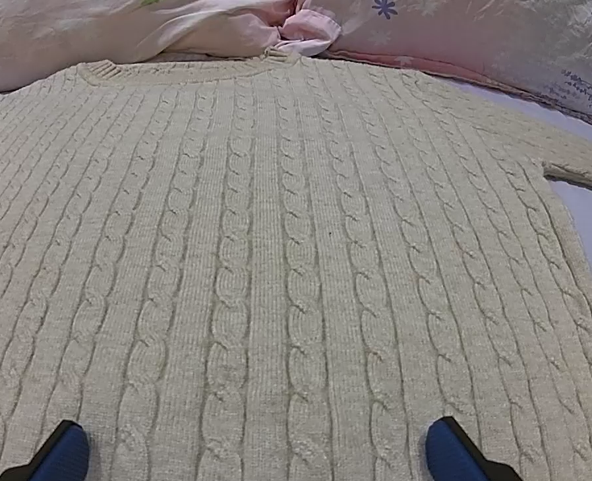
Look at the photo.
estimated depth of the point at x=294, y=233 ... 175 millimetres.
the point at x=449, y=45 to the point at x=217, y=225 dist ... 382 millimetres.
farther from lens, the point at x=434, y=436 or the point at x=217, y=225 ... The point at x=217, y=225.
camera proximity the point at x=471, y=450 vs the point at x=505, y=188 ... The point at x=471, y=450.
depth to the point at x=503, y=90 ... 440 millimetres.
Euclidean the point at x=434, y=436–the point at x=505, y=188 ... 173 millimetres.
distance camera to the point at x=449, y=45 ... 405 millimetres.
